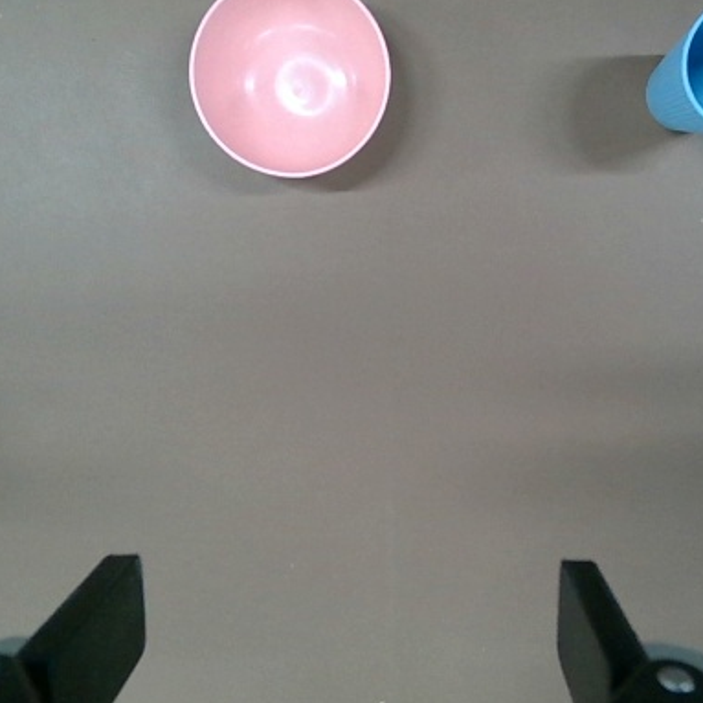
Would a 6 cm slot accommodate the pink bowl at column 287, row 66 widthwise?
No.
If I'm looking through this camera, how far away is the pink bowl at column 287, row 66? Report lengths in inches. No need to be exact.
Approx. 20 in.
